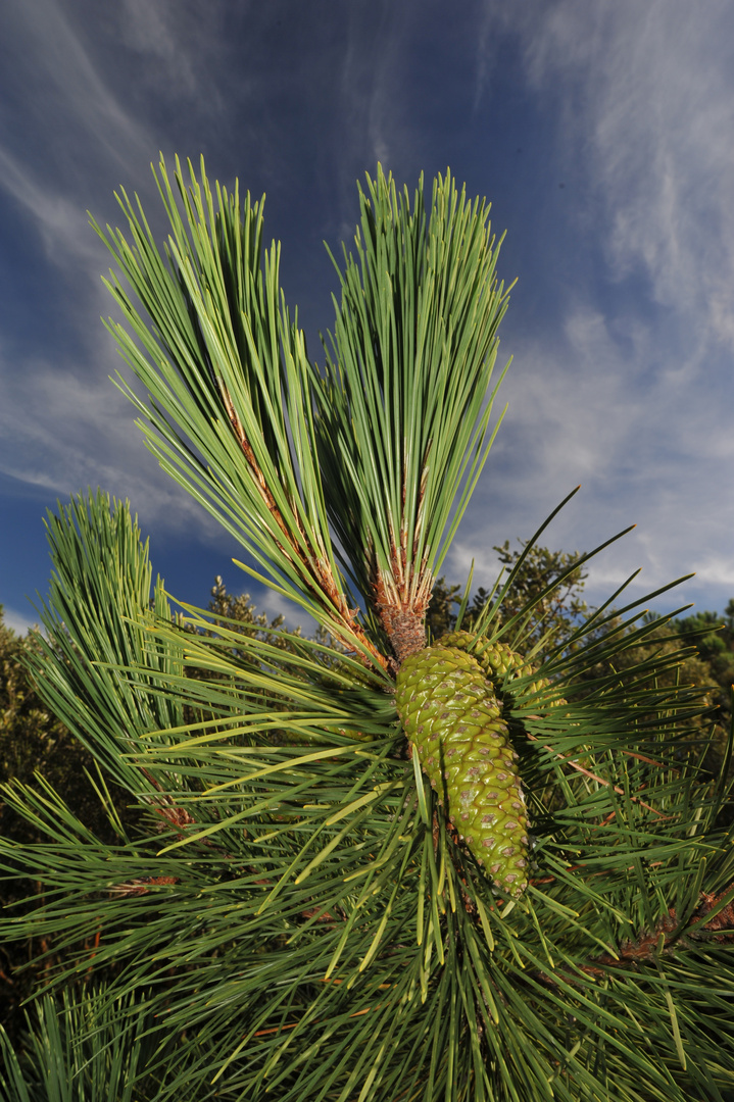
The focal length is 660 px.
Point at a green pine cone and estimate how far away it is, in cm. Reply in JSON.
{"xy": [467, 756], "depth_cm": 27.3}
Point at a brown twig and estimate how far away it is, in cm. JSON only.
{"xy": [295, 549], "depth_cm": 34.4}
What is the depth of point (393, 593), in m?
0.367
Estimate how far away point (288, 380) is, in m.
0.331
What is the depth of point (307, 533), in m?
0.343
